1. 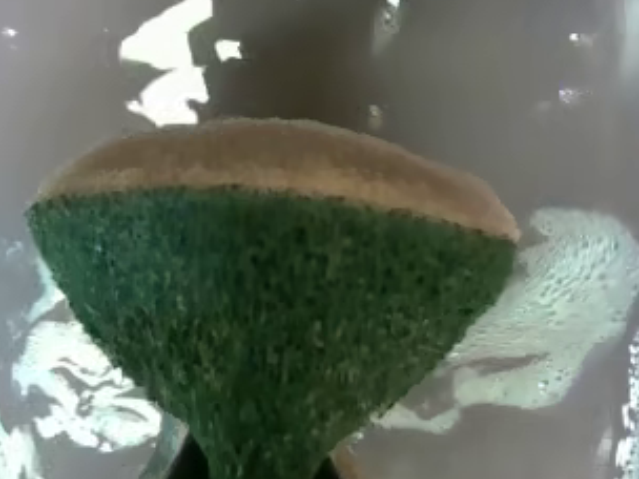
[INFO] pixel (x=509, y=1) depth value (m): 0.150
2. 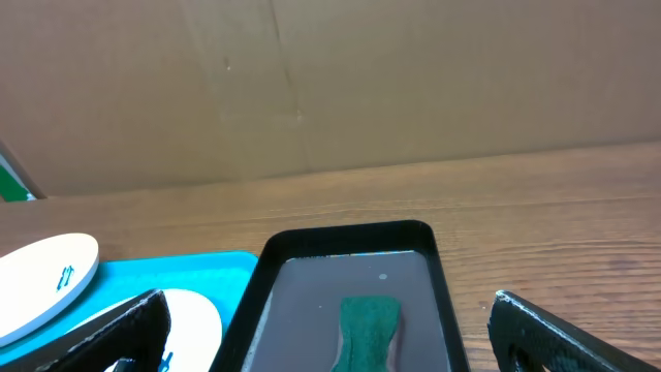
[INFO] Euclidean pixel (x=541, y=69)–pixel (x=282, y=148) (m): 0.454
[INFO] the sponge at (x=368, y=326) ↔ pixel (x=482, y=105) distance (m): 0.435
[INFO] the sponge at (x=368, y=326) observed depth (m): 0.275
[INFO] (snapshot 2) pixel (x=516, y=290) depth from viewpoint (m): 0.316
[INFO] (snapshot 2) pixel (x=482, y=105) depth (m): 0.554
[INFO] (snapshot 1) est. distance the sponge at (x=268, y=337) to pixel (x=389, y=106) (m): 0.094
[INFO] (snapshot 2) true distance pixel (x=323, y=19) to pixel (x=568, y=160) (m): 0.450
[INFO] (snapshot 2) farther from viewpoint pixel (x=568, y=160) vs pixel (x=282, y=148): pixel (x=282, y=148)
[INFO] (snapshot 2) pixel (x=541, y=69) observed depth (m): 0.515
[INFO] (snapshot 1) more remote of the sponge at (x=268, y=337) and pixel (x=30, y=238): pixel (x=30, y=238)
